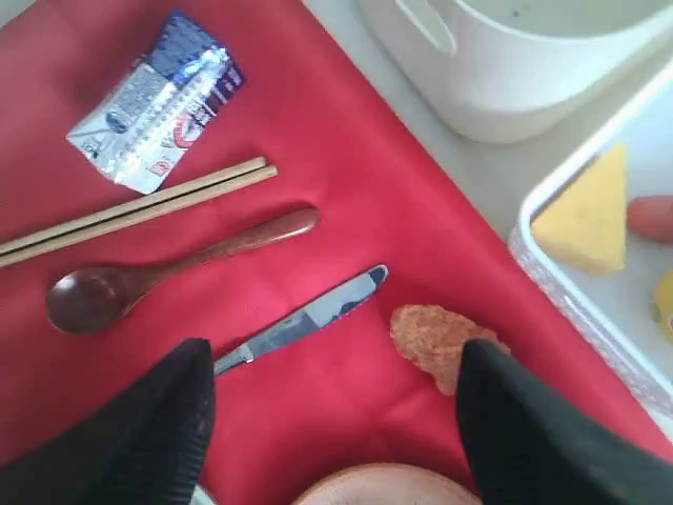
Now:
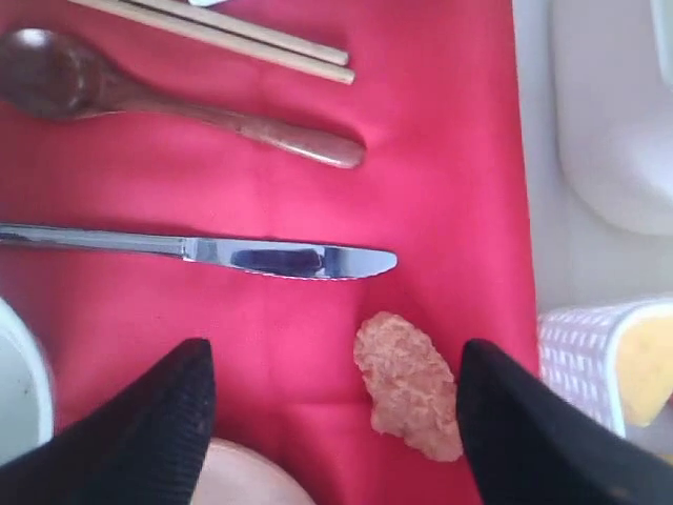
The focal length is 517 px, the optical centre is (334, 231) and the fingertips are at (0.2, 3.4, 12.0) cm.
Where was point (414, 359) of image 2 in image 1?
[437, 327]
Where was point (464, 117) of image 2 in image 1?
[363, 143]
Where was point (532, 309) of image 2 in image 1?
[495, 238]
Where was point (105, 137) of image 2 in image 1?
[145, 315]
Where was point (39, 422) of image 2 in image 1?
out of view
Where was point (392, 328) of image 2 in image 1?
[408, 316]
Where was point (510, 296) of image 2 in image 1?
[474, 238]
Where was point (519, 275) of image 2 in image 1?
[470, 220]
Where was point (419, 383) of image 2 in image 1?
[451, 342]
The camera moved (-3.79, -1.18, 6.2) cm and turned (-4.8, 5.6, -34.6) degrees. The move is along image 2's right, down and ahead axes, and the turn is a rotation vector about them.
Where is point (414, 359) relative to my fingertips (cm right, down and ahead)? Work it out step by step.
In image 1: (437, 327)
Lens distortion: small
Without the rotation = (437, 327) rotated by (4.8, -5.6, 34.6) degrees = (329, 310)
Shift in x = 329 - 414 = -85 px
Pixels from centre = 329 - 334 = -5 px
Depth = (focal length * move right - pixels from centre * move ahead) / shift = (517 * (-3.79) - (-5) * 6.2) / (-85) = (-1959.43 - (-31)) / (-85) = -1928.43 / (-85) = 22.7 cm
Right of the camera = (x - centre x) * depth / focal length = (414 - 334) * 22.7 / 517 = 3.5 cm
Down from the camera = (y - centre y) * depth / focal length = (359 - 231) * 22.7 / 517 = 5.6 cm
Offset = (right, down, depth) - fingertips = (3.5, 5.6, 22.7) - (0.2, 3.4, 12.0) = (3.3, 2.2, 10.7) cm
Would closing now pinch that exact spot? no
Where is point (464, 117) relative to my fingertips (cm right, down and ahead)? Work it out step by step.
In image 1: (363, 143)
Lens distortion: small
Without the rotation = (363, 143) rotated by (4.8, -5.6, 34.6) degrees = (374, 119)
Shift in x = 374 - 464 = -90 px
Pixels from centre = 374 - 334 = 40 px
Depth = (focal length * move right - pixels from centre * move ahead) / shift = (517 * (-3.79) - 40 * 6.2) / (-90) = (-1959.43 - 248) / (-90) = -2207.43 / (-90) = 24.5 cm
Right of the camera = (x - centre x) * depth / focal length = (464 - 334) * 24.5 / 517 = 6.2 cm
Down from the camera = (y - centre y) * depth / focal length = (117 - 231) * 24.5 / 517 = -5.4 cm
Offset = (right, down, depth) - fingertips = (6.2, -5.4, 24.5) - (0.2, 3.4, 12.0) = (6.0, -8.8, 12.5) cm
Would closing now pinch that exact spot? no
